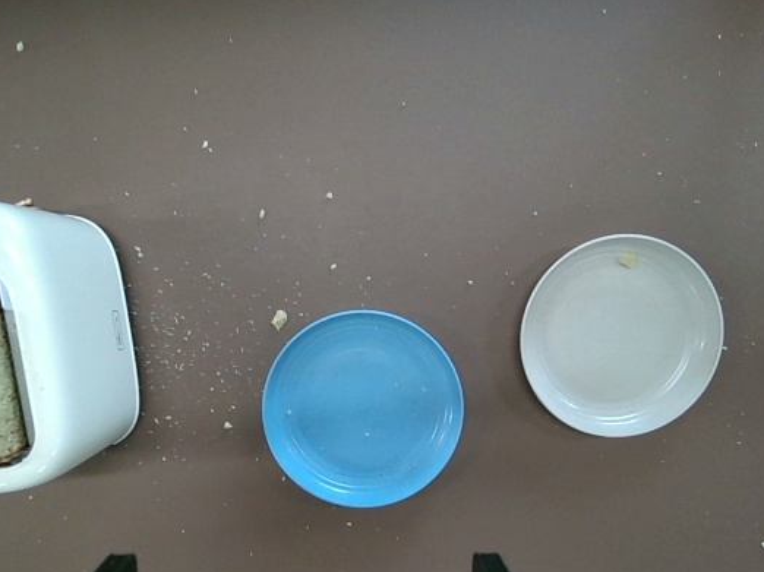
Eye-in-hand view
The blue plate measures 20 centimetres across.
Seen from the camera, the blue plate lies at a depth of 57 centimetres.
